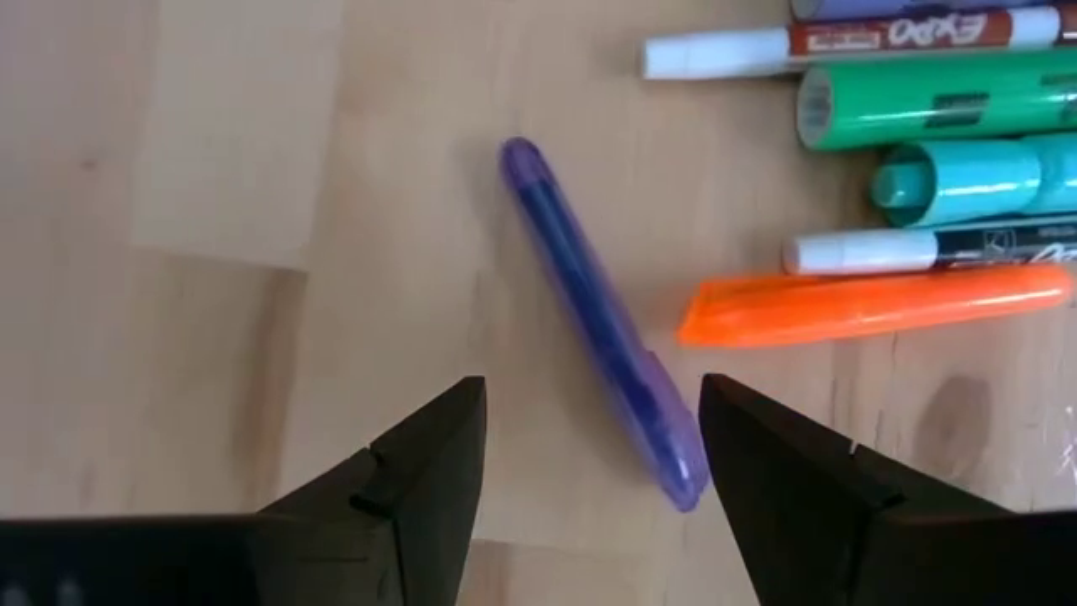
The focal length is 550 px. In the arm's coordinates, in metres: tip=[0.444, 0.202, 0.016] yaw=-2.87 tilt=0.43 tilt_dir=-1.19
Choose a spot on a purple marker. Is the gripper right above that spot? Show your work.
Purple marker: pixel (599, 320)
Where the gripper would land: (596, 389)
Offset right in the image ≈ 0.000 m
Offset up in the image ≈ 0.016 m
Image right, in the arm's axes = (cos(yaw), sin(yaw)) = (cos(-2.87), sin(-2.87)) = (-0.963, -0.268)
Image up, in the arm's axes = (-sin(yaw), cos(yaw)) = (0.268, -0.963)
Move = offset right × image right + offset up × image up = 0.000 × (-0.963, -0.268) + 0.016 × (0.268, -0.963) = (0.004, -0.015) m
New position = tip + move = (0.444, 0.202) + (0.004, -0.015) = (0.448, 0.187) m
Length of the move = √(0.004² + (-0.015)²) = 0.016 m
Lined up (within 0.02 m)? 0.016 < 0.02, so yes
